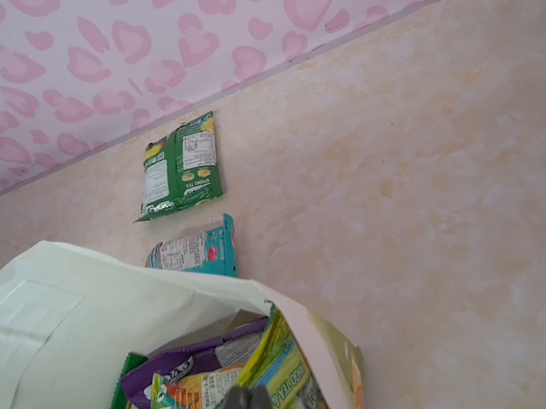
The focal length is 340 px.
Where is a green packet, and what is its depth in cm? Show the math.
Position in the image: (181, 185)
Edges: (144, 170), (217, 161)
Span in the image = √((217 − 144)² + (170 − 161)²) = 74 px
True span ≈ 11.3 cm
Distance = focal length × true span ÷ span in the image = 340 × 11.3 ÷ 74 = 51.9 cm
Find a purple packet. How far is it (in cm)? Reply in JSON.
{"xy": [219, 352], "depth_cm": 28.4}
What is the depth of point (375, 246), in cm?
36.1
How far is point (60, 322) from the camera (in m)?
0.22
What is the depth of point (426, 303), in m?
0.32
